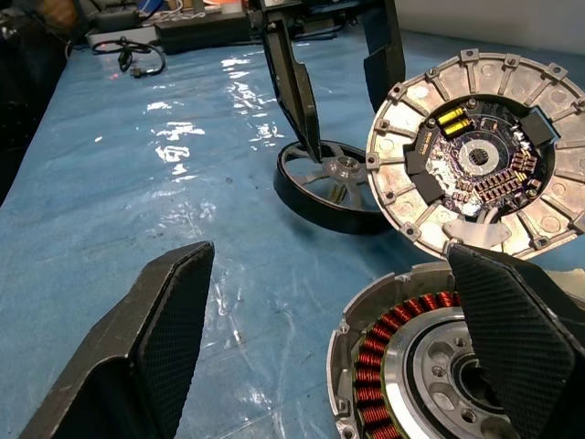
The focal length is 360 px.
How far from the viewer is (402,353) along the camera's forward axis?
0.387 feet

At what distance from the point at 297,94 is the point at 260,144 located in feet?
0.48

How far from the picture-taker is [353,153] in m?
0.24

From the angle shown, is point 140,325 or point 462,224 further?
point 462,224

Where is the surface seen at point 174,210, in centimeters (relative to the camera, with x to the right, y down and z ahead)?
(-8.2, -0.8, 25.3)

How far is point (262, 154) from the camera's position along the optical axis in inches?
12.45

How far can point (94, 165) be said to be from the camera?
0.33 metres

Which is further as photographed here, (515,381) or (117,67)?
(117,67)

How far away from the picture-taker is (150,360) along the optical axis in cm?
6.3

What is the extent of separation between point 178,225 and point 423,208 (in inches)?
6.23

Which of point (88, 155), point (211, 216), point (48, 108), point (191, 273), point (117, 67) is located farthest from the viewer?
point (117, 67)

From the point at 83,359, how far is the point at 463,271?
8.9 centimetres

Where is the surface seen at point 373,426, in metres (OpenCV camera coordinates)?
(0.024, 0.060, 0.104)

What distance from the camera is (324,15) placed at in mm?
193

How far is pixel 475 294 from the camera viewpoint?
3.50 inches

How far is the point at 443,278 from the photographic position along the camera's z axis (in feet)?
0.46
